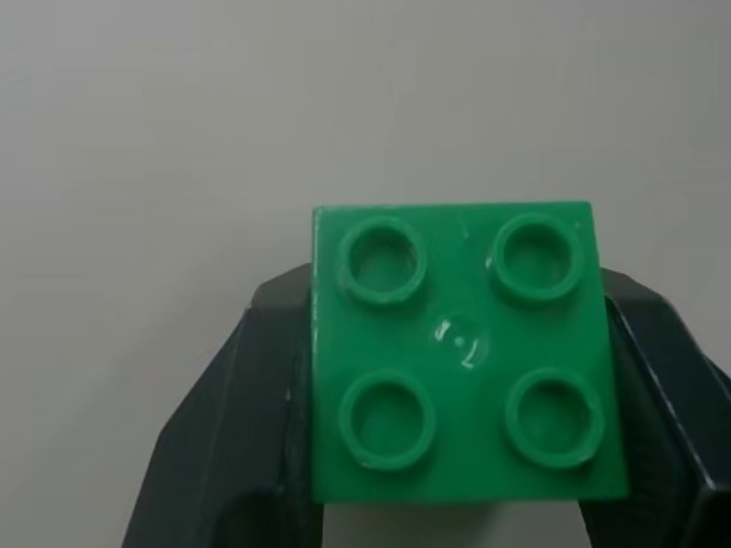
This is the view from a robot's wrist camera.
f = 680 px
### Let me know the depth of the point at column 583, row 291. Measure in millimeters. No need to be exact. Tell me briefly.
Close to 75 millimetres.

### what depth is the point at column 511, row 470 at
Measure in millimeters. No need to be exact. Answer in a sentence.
The camera is 70 millimetres from the point at column 511, row 470.

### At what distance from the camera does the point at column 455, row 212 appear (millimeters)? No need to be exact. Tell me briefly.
About 77 millimetres from the camera.

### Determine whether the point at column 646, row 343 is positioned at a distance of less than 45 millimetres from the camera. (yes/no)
No

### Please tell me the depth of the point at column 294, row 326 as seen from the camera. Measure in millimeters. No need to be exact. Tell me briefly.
Depth: 73 millimetres.

